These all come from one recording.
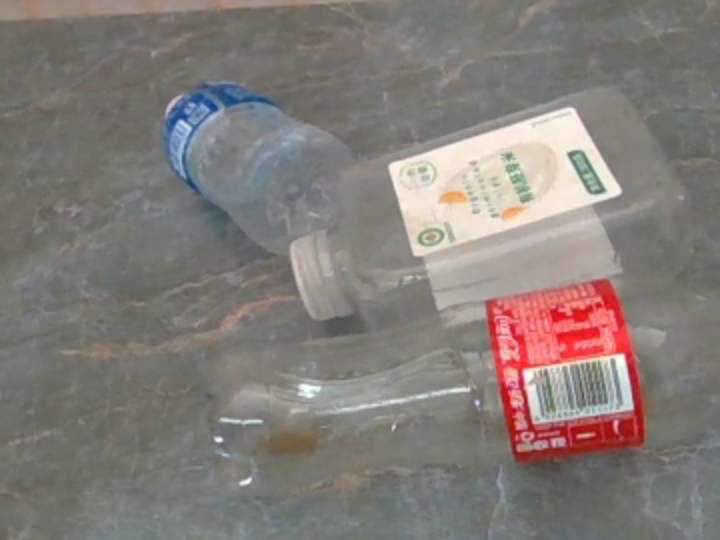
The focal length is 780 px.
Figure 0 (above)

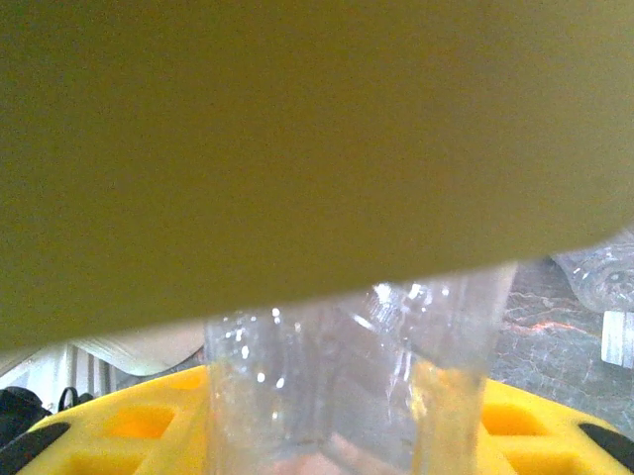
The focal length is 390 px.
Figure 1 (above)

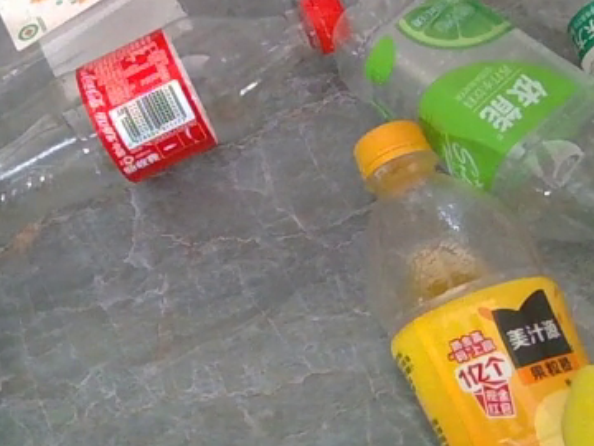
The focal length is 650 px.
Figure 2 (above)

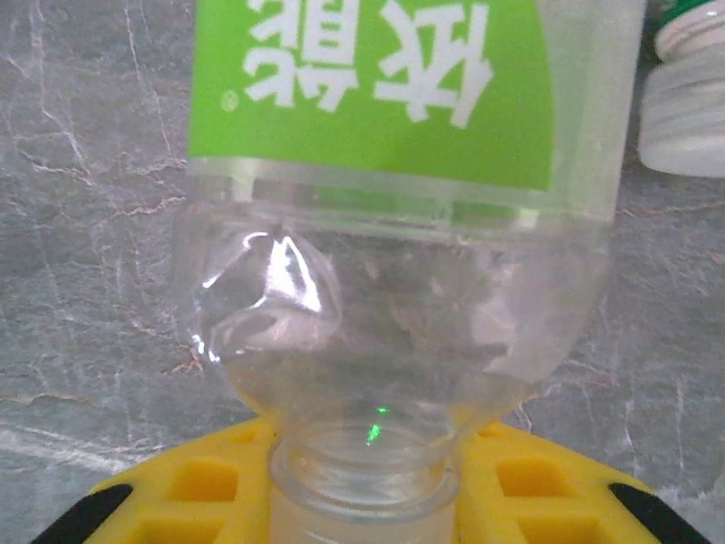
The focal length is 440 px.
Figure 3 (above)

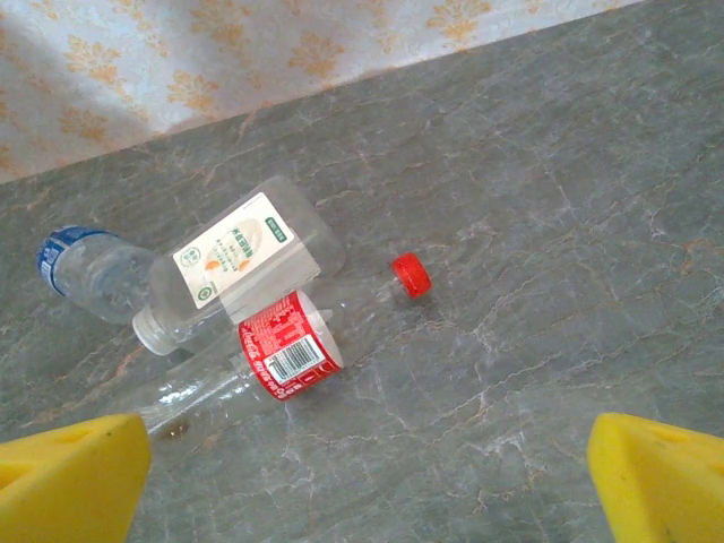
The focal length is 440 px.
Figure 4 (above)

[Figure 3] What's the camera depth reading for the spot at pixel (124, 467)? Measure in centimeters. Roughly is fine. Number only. 12
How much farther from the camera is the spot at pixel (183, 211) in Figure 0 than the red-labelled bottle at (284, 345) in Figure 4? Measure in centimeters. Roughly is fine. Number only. 19
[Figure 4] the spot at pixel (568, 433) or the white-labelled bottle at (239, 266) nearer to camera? spot at pixel (568, 433)
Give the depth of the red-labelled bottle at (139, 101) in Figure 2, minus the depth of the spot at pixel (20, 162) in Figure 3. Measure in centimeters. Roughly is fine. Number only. 16
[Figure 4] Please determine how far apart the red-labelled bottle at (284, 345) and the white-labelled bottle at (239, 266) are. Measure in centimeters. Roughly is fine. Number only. 8
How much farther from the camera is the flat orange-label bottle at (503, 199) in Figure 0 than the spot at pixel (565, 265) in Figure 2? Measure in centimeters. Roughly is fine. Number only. 5
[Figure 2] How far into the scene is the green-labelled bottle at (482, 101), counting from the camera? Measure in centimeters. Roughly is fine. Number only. 25
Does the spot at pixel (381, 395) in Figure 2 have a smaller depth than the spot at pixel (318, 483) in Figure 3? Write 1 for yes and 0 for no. 0
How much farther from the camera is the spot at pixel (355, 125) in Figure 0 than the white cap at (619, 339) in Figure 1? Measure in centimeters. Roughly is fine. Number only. 19
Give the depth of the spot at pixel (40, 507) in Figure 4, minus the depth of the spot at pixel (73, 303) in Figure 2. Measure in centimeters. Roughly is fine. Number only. -25
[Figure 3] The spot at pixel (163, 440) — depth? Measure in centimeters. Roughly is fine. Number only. 12
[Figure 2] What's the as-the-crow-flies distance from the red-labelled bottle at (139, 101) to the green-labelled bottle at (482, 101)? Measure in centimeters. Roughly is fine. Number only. 14
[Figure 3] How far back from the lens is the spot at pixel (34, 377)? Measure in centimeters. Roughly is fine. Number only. 12
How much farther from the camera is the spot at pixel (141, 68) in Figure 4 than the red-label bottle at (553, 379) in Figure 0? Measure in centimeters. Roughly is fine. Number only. 18
